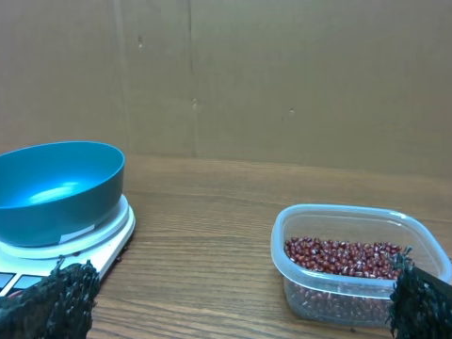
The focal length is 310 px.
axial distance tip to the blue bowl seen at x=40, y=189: 28.0 centimetres
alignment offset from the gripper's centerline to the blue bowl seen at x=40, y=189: left by 27.7 centimetres, down by 12.2 centimetres
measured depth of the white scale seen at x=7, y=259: 32.4 centimetres
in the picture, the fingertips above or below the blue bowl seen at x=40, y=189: below
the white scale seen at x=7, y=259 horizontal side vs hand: left
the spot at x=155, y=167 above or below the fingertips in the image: above
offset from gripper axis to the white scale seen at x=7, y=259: left by 25.9 centimetres, down by 15.2 centimetres
